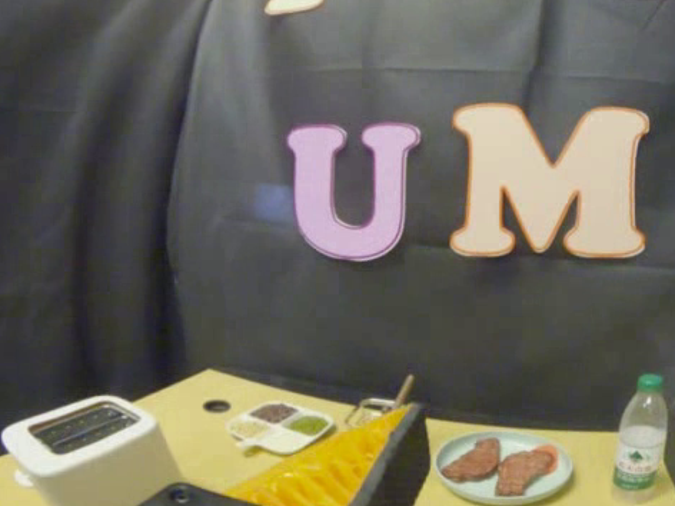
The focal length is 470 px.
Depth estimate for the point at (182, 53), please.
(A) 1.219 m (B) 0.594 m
(A) 1.219 m

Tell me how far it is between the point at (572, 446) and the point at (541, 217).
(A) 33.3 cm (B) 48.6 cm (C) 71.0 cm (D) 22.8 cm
(B) 48.6 cm

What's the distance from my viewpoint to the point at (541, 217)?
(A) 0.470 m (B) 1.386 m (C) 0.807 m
(C) 0.807 m

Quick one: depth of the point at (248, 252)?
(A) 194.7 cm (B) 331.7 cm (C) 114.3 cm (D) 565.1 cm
(C) 114.3 cm

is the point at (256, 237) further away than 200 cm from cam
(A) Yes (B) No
(B) No

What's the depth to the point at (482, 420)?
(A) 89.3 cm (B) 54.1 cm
(A) 89.3 cm

